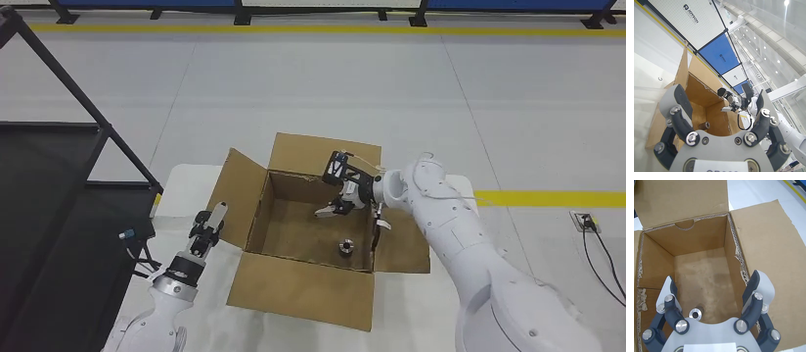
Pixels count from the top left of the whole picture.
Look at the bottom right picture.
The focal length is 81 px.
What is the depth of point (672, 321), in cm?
6.3
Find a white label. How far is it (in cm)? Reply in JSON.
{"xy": [709, 349], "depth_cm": 5.0}
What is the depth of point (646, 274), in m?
0.186
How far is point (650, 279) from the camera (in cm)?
19.7
